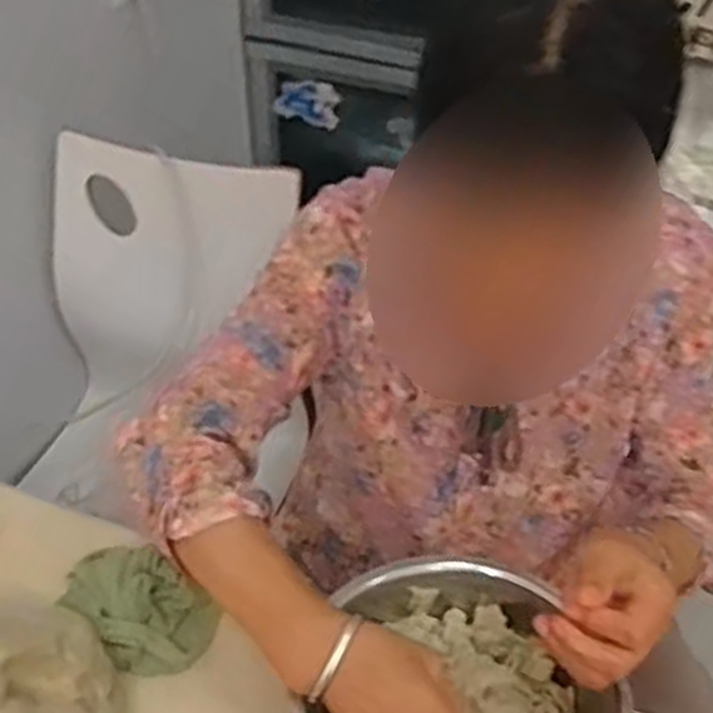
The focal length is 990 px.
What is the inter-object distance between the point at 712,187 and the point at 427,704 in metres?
1.081

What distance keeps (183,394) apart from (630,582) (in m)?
0.361

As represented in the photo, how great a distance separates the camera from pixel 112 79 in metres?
1.441

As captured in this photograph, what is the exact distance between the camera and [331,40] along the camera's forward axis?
171.0 centimetres

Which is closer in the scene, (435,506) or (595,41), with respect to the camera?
(595,41)

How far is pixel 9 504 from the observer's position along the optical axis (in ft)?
2.878

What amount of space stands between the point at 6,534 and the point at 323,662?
0.381 meters

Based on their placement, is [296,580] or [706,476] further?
[706,476]

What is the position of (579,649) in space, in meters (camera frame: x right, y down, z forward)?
(0.145, 0.191, 0.626)

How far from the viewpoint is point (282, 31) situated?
5.539 feet

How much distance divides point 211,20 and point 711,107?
769 millimetres

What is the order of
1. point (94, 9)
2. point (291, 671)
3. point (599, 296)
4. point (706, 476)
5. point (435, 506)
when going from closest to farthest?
point (291, 671) < point (599, 296) < point (706, 476) < point (435, 506) < point (94, 9)

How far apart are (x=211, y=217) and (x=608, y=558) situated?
2.415 ft

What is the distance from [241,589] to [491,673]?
19.0cm

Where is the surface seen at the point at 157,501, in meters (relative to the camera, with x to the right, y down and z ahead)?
(-0.149, 0.109, 0.721)

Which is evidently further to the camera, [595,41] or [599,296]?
[599,296]

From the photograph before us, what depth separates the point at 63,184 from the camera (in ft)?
4.338

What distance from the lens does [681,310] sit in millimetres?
867

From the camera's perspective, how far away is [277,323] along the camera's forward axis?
824 millimetres

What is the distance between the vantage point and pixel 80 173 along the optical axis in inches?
51.53

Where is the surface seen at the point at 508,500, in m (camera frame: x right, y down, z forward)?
(0.150, 0.145, 0.977)

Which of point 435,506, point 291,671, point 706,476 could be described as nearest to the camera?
point 291,671

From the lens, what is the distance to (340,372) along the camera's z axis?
889 mm
